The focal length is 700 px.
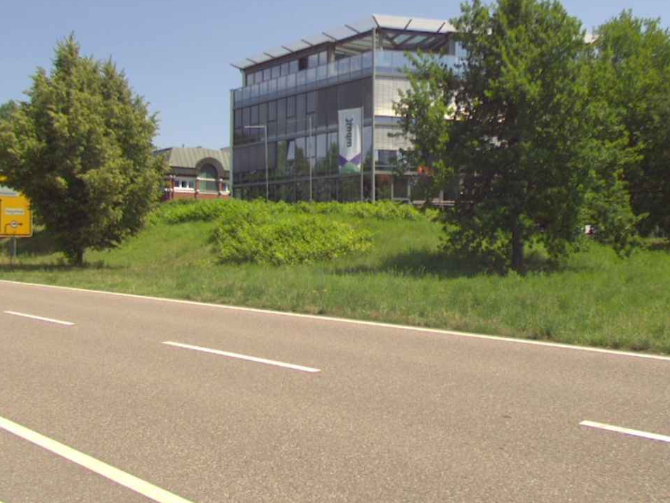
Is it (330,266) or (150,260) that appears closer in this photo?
(330,266)

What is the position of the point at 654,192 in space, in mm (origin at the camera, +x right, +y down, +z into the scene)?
(15771, -2861, 34520)

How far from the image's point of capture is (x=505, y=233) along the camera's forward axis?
21.6 metres

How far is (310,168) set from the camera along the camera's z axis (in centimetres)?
4804

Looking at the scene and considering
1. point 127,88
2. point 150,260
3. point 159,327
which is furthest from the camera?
point 150,260

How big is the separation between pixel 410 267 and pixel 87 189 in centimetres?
1485

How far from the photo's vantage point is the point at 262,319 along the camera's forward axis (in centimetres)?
1249

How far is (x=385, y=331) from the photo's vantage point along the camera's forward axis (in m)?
10.4

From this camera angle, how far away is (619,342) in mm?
8833

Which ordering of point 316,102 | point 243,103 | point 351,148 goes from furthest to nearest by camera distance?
point 243,103 → point 316,102 → point 351,148

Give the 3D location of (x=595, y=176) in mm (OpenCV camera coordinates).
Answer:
(7984, -2234, 21365)

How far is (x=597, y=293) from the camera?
16.0 metres

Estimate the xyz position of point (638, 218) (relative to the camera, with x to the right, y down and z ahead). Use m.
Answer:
(9.51, -1.02, 21.92)

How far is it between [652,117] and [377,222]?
1413 centimetres

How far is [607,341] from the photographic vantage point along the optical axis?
8819 mm

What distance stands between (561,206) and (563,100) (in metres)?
3.32

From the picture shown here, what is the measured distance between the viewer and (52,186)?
28659 millimetres

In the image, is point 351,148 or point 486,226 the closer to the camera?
point 486,226

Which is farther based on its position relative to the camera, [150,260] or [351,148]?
[351,148]

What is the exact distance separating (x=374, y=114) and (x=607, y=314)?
37078mm

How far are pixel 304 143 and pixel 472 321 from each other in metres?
43.3

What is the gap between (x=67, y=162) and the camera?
2922cm

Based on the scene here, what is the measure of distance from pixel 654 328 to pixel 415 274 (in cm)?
1447
